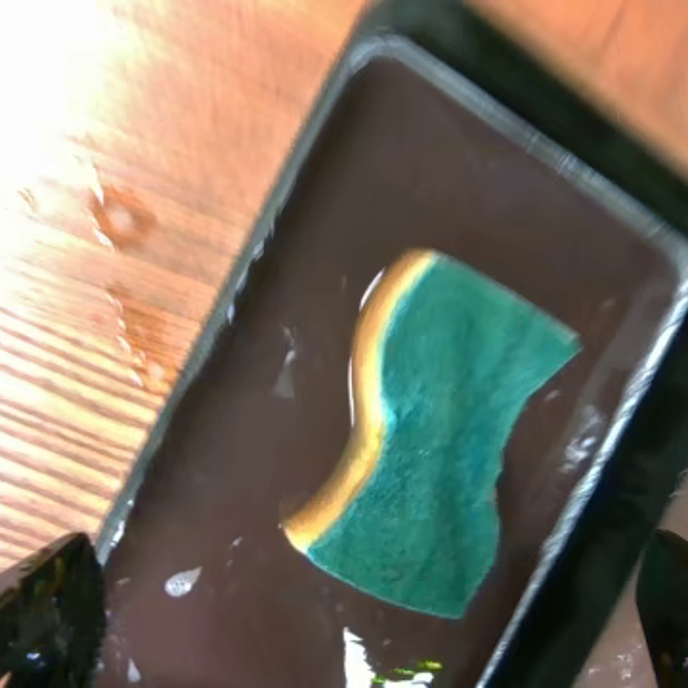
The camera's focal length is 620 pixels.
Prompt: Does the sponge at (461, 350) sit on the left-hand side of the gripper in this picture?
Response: no

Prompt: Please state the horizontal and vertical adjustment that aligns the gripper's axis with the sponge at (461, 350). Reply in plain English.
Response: In the gripper's own frame, pointing the fingers straight at the sponge at (461, 350) calls for a shift of 3.0 centimetres right and 2.0 centimetres down.

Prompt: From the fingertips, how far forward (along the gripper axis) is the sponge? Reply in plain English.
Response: Only counting the approach direction, the sponge is forward of the fingertip plane by 11.4 centimetres.

